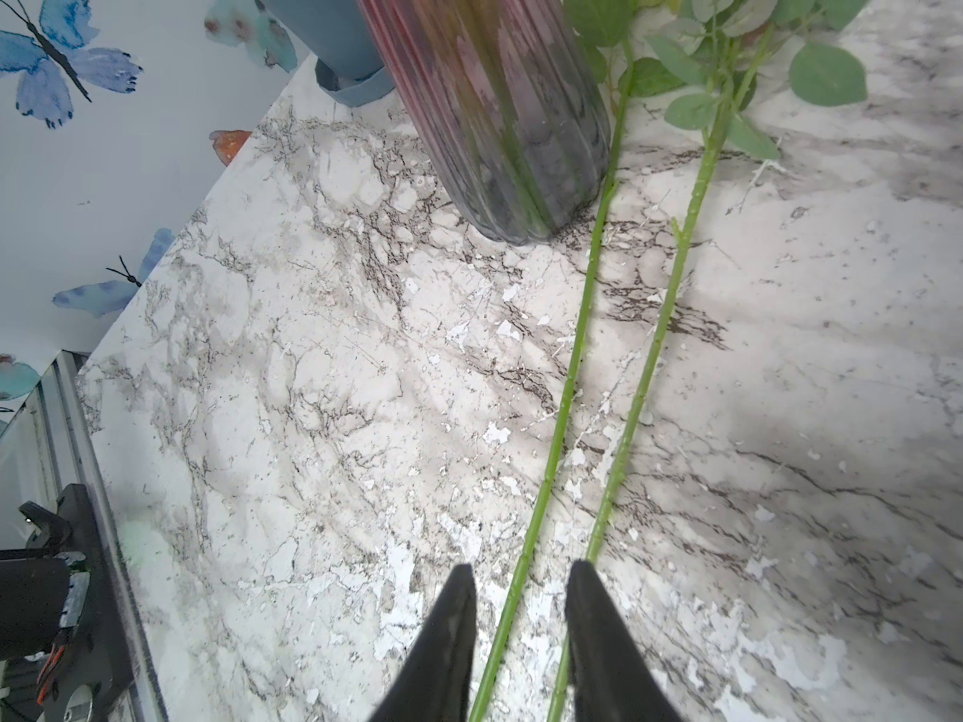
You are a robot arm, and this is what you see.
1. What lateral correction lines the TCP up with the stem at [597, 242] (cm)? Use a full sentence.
The sideways correction needed to align the end effector with the stem at [597, 242] is 5.0 centimetres right.
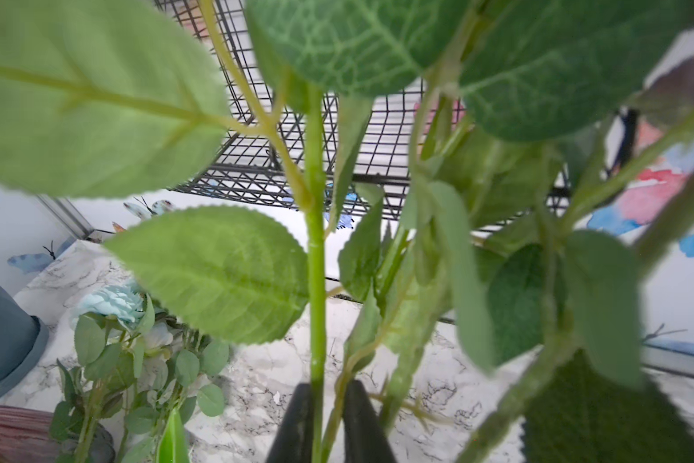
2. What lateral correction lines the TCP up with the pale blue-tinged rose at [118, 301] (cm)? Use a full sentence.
The sideways correction needed to align the end effector with the pale blue-tinged rose at [118, 301] is 23.9 centimetres left.
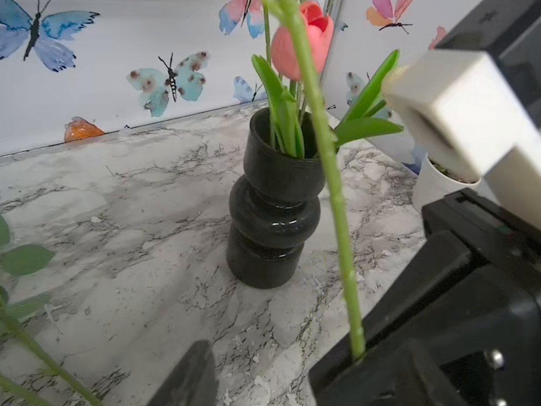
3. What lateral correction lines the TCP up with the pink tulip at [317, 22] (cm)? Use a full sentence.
The sideways correction needed to align the end effector with the pink tulip at [317, 22] is 1.0 centimetres right.
